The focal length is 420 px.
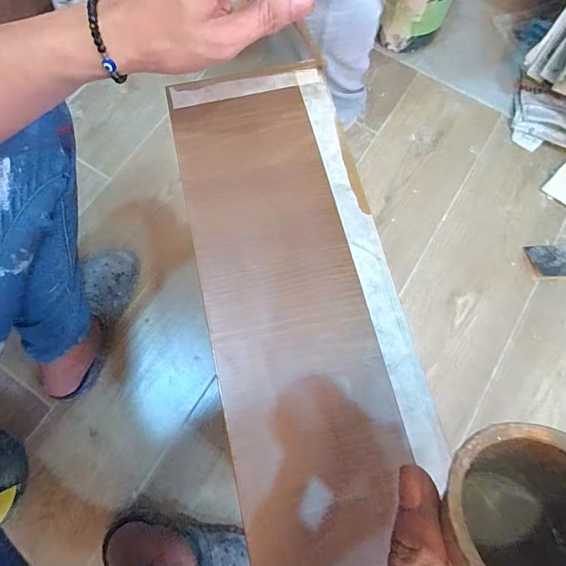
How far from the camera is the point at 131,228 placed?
0.801 meters

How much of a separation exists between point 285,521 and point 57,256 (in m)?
0.373

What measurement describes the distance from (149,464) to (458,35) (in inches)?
44.63

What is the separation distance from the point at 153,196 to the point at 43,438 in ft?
1.573

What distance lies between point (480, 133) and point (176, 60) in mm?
838

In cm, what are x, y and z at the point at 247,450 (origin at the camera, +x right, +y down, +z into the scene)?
(-2.7, 11.4, 30.0)

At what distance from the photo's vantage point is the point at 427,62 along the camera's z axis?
952 mm

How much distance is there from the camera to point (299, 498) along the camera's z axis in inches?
11.67

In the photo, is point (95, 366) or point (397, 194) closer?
point (95, 366)

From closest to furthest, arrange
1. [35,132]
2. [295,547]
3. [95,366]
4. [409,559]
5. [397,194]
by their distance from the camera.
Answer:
1. [409,559]
2. [295,547]
3. [35,132]
4. [95,366]
5. [397,194]

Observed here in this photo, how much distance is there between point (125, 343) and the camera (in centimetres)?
74.4

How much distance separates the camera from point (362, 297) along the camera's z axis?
33.2 cm

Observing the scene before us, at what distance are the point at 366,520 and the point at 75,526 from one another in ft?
1.991

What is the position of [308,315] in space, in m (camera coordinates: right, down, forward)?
(0.017, 0.023, 0.325)

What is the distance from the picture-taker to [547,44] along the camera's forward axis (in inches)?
32.60

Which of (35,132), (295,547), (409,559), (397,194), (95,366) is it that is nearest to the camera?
(409,559)

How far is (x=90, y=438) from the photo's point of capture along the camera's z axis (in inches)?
28.13

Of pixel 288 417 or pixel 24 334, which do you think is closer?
pixel 288 417

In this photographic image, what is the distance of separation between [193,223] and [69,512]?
617mm

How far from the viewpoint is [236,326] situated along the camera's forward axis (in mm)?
319

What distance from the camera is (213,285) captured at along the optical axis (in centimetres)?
32.6

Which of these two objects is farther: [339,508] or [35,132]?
[35,132]

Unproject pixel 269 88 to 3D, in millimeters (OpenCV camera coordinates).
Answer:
(-14, -181, 372)
